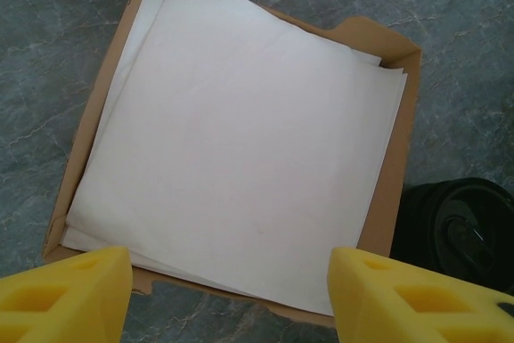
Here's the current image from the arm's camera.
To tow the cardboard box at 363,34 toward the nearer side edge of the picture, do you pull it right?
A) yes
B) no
A
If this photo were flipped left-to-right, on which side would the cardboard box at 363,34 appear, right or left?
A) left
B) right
A
